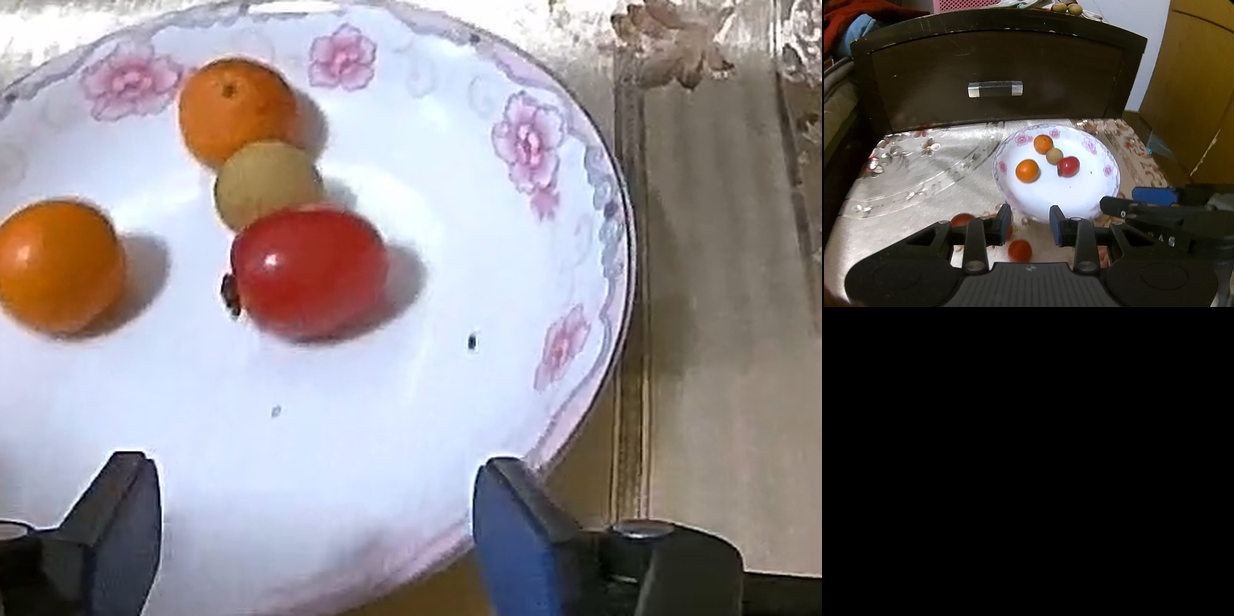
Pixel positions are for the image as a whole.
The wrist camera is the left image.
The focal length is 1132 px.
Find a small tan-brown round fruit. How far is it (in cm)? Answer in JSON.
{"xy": [270, 186], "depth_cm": 26.6}
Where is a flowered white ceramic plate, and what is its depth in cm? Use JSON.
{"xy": [565, 351], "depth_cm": 22.0}
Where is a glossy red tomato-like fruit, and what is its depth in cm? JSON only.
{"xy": [312, 269], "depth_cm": 24.2}
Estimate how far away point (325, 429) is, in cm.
24.0
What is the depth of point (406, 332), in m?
0.252
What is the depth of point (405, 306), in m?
0.258
